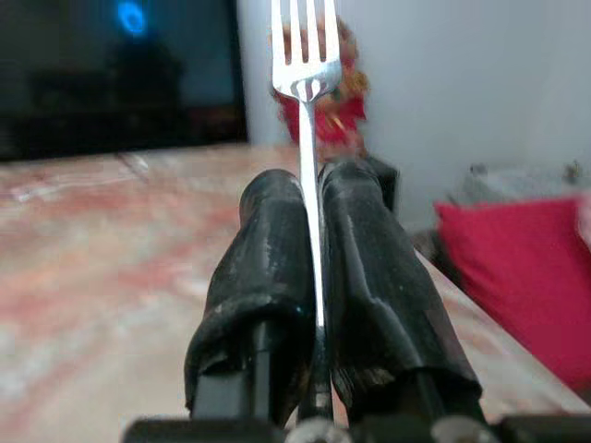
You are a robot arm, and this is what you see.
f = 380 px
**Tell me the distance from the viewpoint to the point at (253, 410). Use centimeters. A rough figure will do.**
6 cm

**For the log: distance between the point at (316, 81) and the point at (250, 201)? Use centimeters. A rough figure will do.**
5 cm

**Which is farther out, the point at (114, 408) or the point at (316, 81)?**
The point at (114, 408)

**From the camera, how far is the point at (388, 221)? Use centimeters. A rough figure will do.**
7 cm

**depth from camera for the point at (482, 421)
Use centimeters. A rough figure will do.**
6 cm

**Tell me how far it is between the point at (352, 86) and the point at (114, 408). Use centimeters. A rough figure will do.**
117 cm

